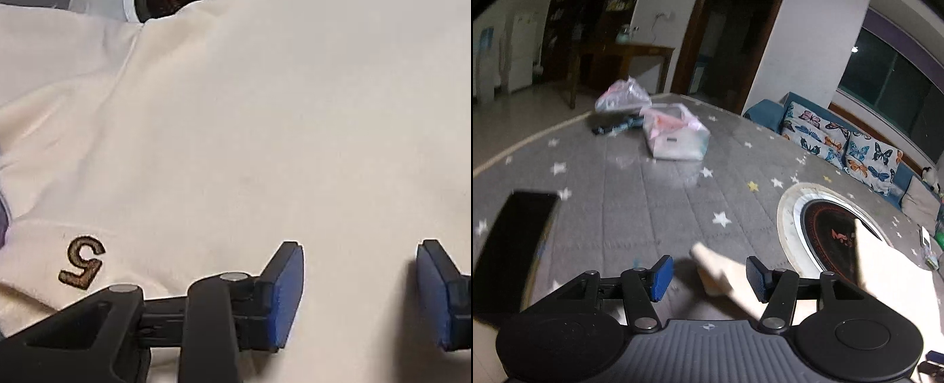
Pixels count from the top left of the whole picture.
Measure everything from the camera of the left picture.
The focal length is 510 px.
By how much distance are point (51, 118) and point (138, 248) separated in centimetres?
9.9

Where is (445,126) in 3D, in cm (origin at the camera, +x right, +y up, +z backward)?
(8.8, 2.7, -19.9)

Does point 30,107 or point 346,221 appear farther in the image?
point 30,107

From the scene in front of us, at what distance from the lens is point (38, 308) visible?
174mm

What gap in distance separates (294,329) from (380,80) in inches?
5.05

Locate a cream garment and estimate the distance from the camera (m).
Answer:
(359, 98), 0.221 m

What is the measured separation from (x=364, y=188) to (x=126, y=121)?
0.119 metres

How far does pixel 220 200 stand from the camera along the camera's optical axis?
19.8cm

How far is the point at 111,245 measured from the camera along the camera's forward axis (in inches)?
7.53

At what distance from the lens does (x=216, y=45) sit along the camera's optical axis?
0.270 meters

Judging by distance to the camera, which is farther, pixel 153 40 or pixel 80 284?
pixel 153 40

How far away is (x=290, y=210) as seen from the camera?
18.8cm

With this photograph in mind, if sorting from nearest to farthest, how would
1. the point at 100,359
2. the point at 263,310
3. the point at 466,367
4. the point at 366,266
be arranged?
the point at 100,359
the point at 263,310
the point at 466,367
the point at 366,266

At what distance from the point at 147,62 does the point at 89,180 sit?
3.16 inches

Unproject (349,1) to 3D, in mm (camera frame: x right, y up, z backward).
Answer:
(64, 111, -273)

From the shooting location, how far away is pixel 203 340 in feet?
0.257

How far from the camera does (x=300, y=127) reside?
0.216m

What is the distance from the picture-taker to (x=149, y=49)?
268 millimetres
